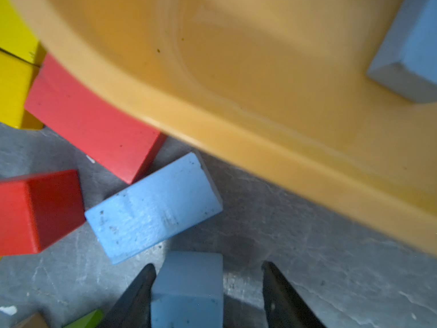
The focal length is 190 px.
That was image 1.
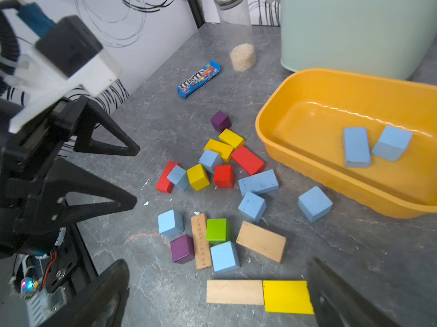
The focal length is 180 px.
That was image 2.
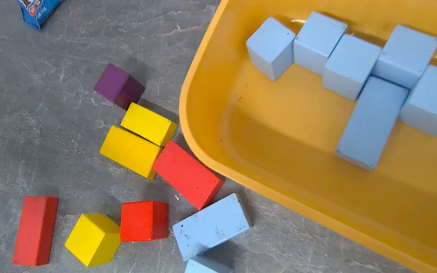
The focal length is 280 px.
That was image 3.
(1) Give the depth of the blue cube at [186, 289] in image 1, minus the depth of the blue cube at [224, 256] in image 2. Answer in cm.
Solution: -17.0 centimeters
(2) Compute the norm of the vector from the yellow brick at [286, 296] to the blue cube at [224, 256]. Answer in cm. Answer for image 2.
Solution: approx. 8.4 centimeters
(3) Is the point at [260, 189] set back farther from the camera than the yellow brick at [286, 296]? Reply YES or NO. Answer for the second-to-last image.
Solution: YES
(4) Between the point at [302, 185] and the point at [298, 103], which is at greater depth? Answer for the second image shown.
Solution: the point at [298, 103]
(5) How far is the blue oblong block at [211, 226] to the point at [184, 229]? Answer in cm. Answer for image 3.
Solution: approx. 2.3 centimeters
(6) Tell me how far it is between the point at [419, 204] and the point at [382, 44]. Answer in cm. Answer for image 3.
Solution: approx. 12.1 centimeters
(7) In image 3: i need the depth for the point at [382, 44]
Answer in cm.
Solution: approx. 22.9 centimeters
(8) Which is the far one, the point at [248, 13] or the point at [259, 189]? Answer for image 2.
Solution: the point at [248, 13]
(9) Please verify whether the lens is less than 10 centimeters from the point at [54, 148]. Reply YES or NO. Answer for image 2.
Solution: NO
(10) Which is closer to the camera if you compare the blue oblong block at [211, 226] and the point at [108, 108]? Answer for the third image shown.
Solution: the blue oblong block at [211, 226]
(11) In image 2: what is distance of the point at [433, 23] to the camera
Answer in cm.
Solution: approx. 23.9 centimeters
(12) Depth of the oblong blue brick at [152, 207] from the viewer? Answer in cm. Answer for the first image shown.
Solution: approx. 8.7 centimeters
